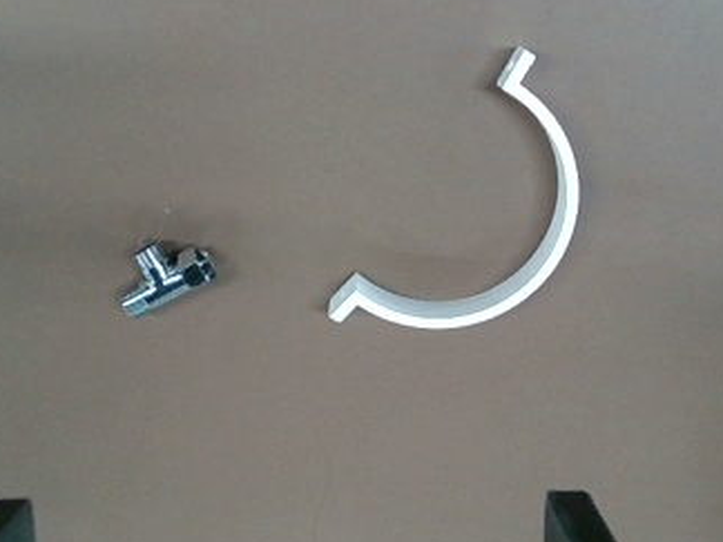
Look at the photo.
Which is closer to where the photo was taken from, the spot at pixel (30, 460) or the spot at pixel (47, 43)?

The spot at pixel (47, 43).

How far is the spot at pixel (30, 460) located from the spot at pixel (320, 230)?

24.8 centimetres.

What depth would a depth sensor at the camera report for the spot at pixel (550, 315)?

54.7 centimetres.

